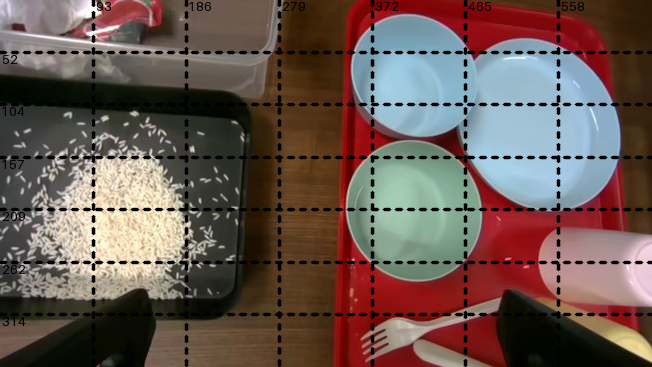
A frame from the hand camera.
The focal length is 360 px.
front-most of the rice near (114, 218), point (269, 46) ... point (269, 46)
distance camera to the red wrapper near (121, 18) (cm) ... 32
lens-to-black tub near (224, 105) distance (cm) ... 32
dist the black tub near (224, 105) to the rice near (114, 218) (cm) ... 14
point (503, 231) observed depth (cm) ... 36
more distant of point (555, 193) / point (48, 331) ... point (555, 193)
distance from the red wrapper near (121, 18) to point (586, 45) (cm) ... 50
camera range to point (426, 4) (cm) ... 38
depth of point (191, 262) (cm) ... 31
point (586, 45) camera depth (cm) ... 41
